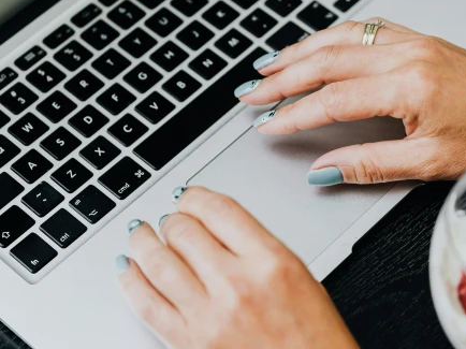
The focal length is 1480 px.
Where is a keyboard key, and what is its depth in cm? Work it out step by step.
Pixel: (195, 116)
Edges: (145, 161), (263, 54)
Span in the image = √((263 − 145)² + (161 − 54)²) = 159 px
Physical span ≈ 8.4 cm
Depth = focal length × physical span / span in the image = 1480 × 8.4 / 159 = 78.2 cm
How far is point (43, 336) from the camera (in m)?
0.713
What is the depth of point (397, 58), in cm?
76.3
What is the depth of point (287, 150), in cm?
76.9
